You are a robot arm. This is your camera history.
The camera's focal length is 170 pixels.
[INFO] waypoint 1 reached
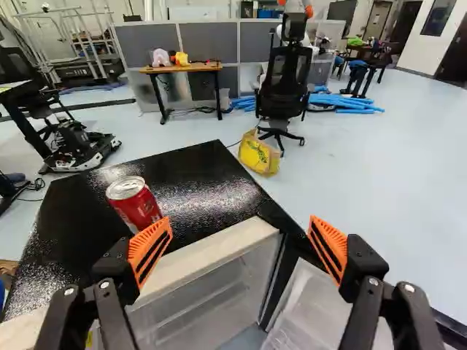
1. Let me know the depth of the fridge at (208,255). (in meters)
I'd estimate 0.3 metres.
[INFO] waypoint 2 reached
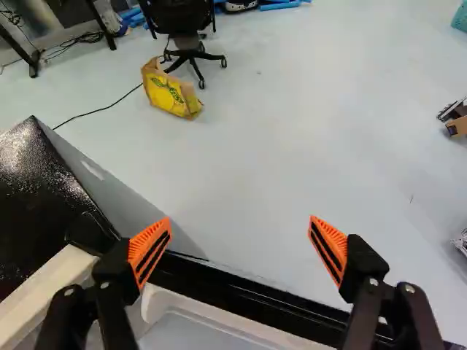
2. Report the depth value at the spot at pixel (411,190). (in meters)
I'd say 1.2 metres.
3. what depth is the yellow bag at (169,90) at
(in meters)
Roughly 1.3 metres.
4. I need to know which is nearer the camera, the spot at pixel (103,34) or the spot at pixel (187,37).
I'd say the spot at pixel (187,37).
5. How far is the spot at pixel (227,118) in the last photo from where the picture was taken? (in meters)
1.5 metres from the camera.
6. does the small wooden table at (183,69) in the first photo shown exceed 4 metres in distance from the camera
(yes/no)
No.
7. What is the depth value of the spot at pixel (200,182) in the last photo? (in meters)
About 1.2 metres.
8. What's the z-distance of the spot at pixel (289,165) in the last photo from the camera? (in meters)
1.3 metres, roughly.
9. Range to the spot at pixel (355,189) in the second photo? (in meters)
About 1.2 metres from the camera.
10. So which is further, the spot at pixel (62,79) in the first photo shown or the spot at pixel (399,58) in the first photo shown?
It's the spot at pixel (399,58) in the first photo shown.
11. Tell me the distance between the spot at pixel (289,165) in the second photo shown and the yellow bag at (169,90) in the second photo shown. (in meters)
Around 1.1 metres.
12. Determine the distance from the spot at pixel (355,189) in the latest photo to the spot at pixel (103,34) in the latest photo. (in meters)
approx 3.2 metres
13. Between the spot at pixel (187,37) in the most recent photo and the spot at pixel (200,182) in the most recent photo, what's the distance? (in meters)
That's roughly 1.3 metres.
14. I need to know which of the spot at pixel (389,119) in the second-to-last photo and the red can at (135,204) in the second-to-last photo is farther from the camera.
The spot at pixel (389,119) in the second-to-last photo is further away.
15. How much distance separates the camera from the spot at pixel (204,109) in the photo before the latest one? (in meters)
It's 3.0 metres away.
